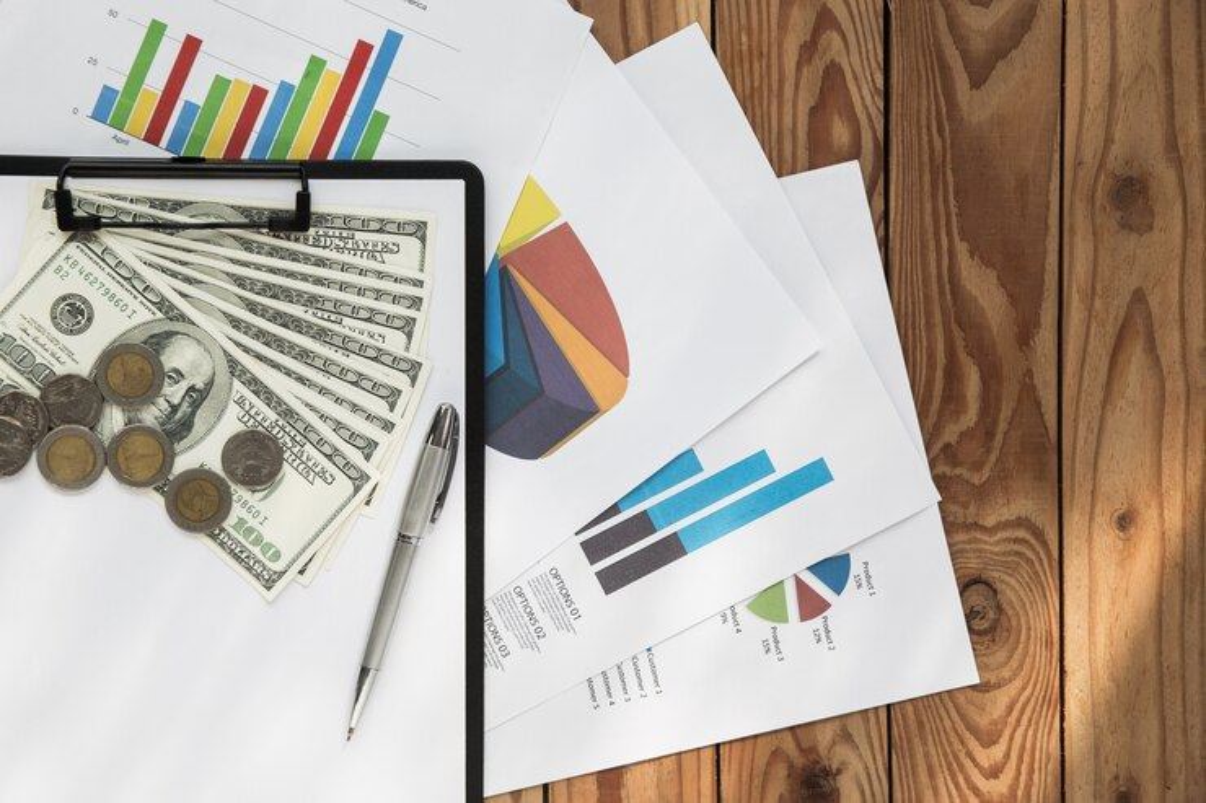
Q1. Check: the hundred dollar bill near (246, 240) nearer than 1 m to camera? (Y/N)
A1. Y

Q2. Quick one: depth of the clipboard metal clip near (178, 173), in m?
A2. 0.670 m

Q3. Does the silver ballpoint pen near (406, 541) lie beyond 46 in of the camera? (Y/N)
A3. N

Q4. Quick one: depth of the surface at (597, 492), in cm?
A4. 69.4 cm

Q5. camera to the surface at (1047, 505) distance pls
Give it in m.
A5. 0.728 m

